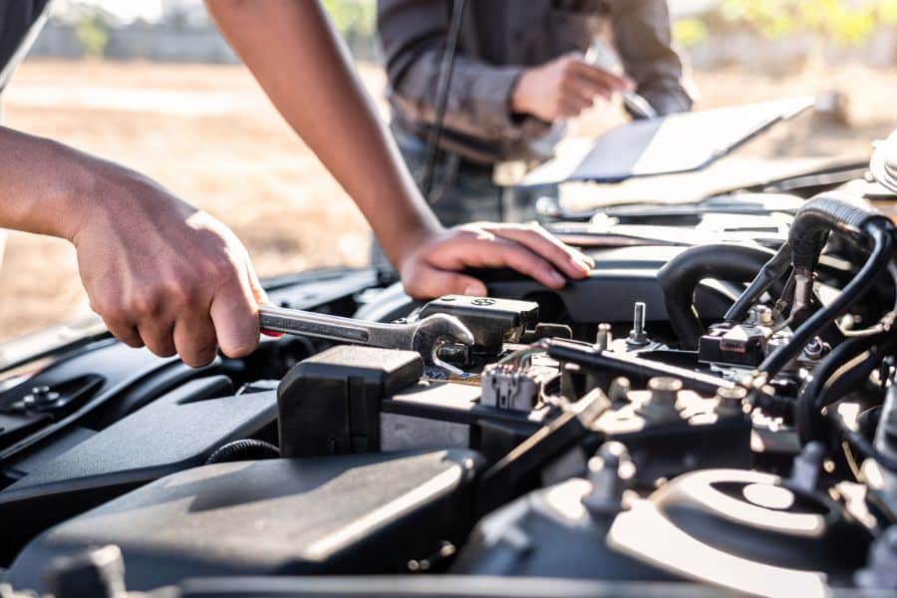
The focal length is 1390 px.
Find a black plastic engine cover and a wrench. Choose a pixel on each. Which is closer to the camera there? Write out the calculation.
Black plastic engine cover: pixel (275, 518), depth ≈ 80.2 cm
Wrench: pixel (370, 331), depth ≈ 104.5 cm
Compare the depths: 80.2 < 104.5
Closer: black plastic engine cover
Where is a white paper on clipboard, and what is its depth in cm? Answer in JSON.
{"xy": [667, 144], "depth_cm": 158.6}
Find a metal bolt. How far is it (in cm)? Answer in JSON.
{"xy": [608, 478], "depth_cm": 77.0}
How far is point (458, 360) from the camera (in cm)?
102.7
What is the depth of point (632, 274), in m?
1.198
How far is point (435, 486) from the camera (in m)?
0.814
